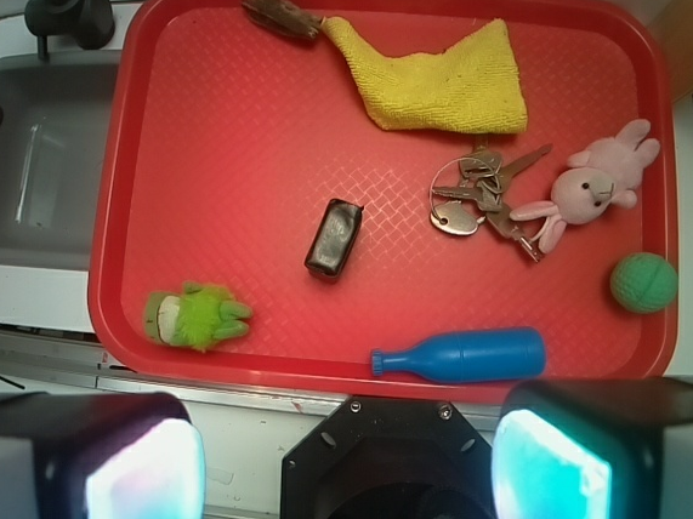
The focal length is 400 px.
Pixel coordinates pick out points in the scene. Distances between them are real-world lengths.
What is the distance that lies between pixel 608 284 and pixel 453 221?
4.64 inches

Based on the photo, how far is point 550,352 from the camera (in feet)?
0.887

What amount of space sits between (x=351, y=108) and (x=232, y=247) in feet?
0.435

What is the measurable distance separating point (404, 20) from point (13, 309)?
375 millimetres

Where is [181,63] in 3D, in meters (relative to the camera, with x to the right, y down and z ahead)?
(-0.127, -0.152, 0.302)

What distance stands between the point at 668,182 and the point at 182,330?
34.3 centimetres

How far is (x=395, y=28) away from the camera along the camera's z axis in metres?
0.302

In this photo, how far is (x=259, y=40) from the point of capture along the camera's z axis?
0.302 m

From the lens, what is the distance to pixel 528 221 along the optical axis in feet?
0.904

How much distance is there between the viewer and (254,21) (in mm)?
301

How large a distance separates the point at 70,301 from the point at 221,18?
0.247 metres

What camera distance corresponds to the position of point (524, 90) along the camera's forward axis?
29.3 cm

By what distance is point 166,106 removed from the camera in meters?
0.298

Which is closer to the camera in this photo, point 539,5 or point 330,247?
point 330,247

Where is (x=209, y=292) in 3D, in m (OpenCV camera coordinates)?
(-0.091, 0.022, 0.261)

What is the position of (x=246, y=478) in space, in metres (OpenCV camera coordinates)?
(-0.069, 0.152, 0.266)

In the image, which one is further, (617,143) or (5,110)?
(5,110)

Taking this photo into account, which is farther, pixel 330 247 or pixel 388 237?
pixel 388 237

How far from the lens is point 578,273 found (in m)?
0.276

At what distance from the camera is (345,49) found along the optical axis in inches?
10.96

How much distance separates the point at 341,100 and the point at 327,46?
0.148 ft
